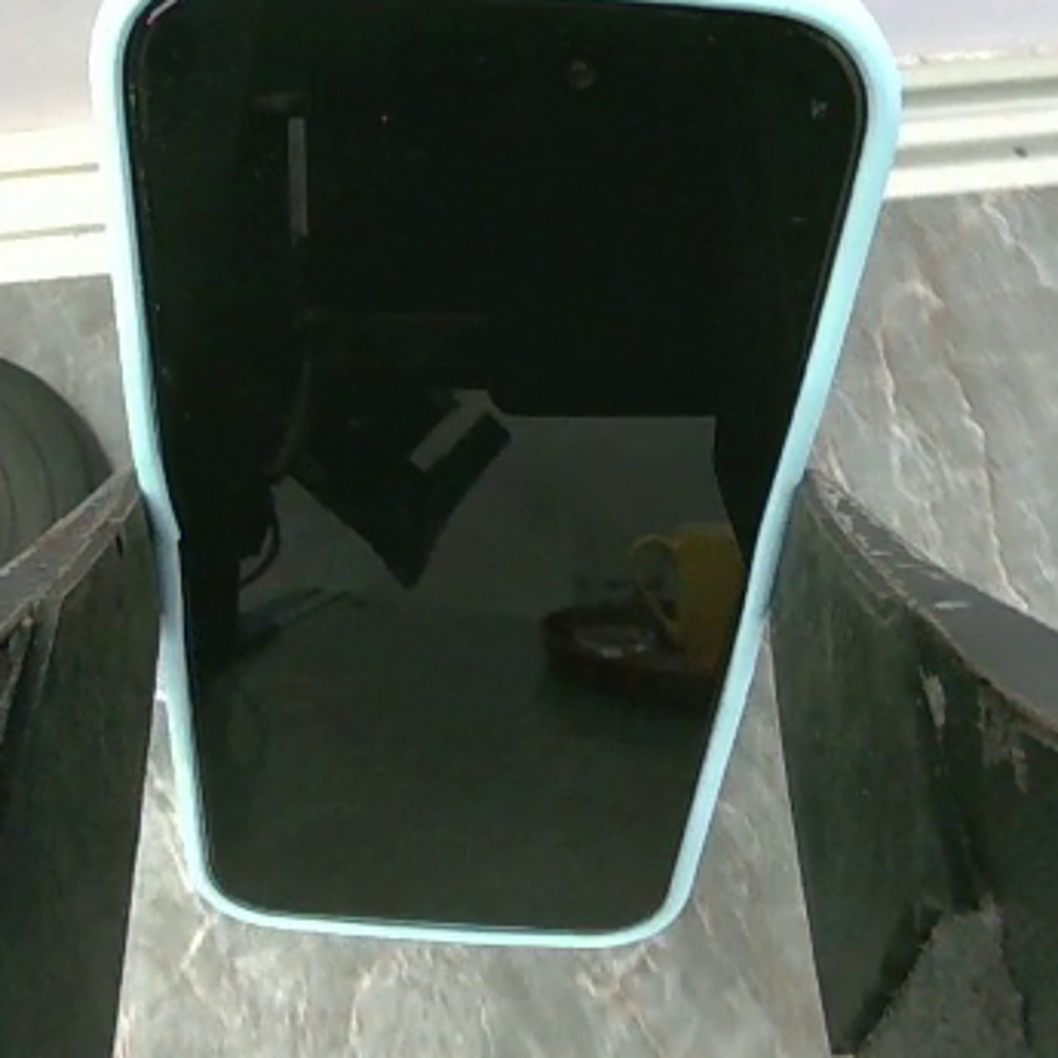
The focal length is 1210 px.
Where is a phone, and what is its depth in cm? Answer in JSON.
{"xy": [498, 213], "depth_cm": 11.8}
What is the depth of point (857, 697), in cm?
11.3
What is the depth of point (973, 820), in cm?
8.6
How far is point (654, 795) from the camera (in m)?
0.164
